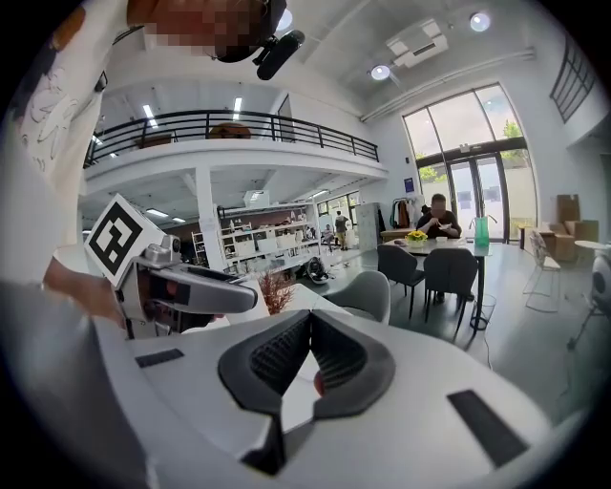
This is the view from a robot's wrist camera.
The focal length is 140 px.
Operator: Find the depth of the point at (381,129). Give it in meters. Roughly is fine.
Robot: Around 4.19 m.
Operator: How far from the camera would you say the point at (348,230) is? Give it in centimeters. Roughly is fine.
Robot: The camera is 601 cm from the point at (348,230).
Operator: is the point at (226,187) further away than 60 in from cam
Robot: Yes.
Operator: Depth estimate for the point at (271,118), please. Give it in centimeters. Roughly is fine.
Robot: Close to 262 cm.
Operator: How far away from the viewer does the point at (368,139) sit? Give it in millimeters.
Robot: That's 4565 mm.
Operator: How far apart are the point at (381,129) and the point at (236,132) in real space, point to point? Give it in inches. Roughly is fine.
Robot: Around 190 in.
